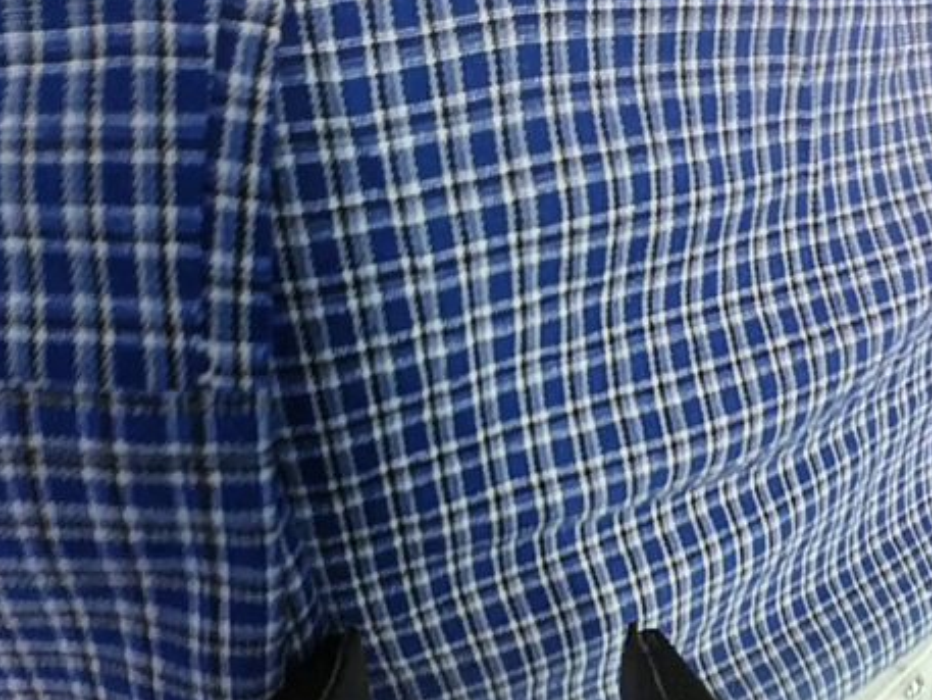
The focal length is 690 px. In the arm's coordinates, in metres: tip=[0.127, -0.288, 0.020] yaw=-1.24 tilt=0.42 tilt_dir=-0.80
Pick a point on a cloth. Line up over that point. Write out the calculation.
Cloth: pixel (482, 237)
Where the gripper would land: (476, 636)
Gap right in the image ≈ 0.003 m
Gap up in the image ≈ 0.061 m
Image right, in the arm's axes = (cos(yaw), sin(yaw)) = (cos(-1.24), sin(-1.24)) = (0.325, -0.946)
Image up, in the arm's axes = (-sin(yaw), cos(yaw)) = (0.946, 0.325)
Move = gap right · image right + gap up · image up = 0.003 · (0.325, -0.946) + 0.061 · (0.946, 0.325) = (0.059, 0.017) m
Goal = tip + move = (0.127, -0.288) + (0.059, 0.017) = (0.186, -0.271) m
Distance to move = √(0.059² + 0.017²) = 0.061 m
Lined up to begin with (within 0.02 m)? 0.061 ≥ 0.02, so no
